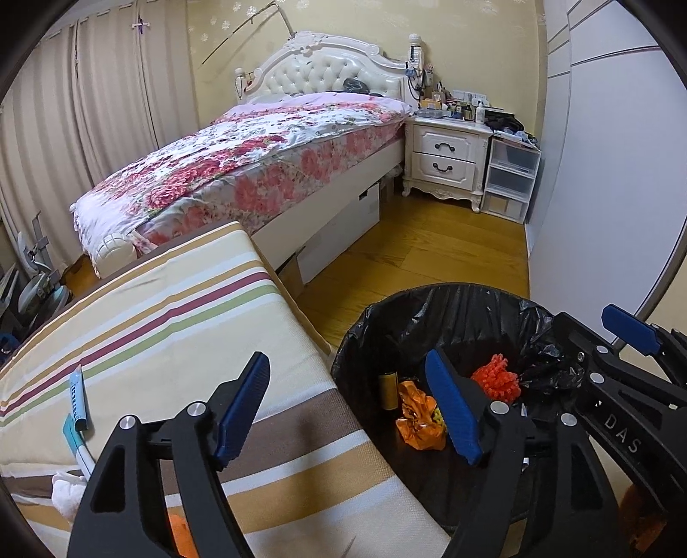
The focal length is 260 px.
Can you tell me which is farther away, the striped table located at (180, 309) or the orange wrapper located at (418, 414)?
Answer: orange wrapper
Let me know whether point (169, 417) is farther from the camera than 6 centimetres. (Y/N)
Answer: Y.
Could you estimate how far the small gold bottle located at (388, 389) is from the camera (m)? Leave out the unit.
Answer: 0.28
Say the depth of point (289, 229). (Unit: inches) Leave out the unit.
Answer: 33
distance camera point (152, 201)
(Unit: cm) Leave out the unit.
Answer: 44
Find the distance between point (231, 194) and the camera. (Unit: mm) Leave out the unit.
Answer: 578
